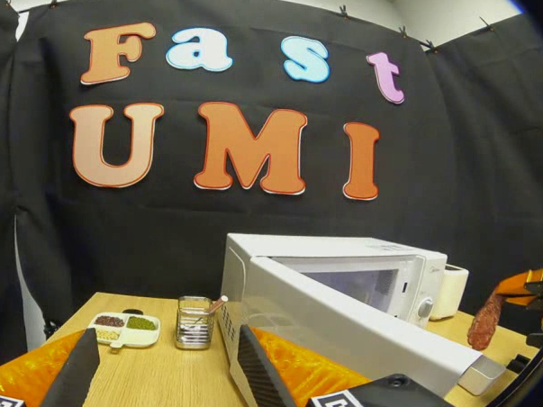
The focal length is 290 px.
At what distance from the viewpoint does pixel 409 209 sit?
1138 mm

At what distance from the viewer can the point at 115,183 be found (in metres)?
0.815

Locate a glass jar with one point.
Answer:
(194,322)

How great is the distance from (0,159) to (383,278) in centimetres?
113.1

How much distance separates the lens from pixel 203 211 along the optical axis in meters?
0.901

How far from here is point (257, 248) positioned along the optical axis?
0.520 metres

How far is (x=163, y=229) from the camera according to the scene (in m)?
0.867

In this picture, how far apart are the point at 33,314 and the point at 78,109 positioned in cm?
91.1

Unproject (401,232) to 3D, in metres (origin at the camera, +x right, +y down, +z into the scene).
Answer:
(0.562, 0.128, 1.129)

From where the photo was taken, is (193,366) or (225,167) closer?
(193,366)

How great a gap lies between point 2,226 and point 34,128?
413 mm

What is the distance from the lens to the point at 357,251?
0.555 metres

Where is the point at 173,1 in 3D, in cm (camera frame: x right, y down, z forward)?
(-29.8, -96.9, 88.4)

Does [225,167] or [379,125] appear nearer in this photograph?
[225,167]

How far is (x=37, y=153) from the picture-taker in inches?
28.44

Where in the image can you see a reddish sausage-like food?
(484, 322)

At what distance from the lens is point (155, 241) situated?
0.863 metres

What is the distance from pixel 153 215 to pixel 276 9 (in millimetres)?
1120

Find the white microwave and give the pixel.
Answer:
(338, 248)

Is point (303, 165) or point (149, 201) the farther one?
point (303, 165)
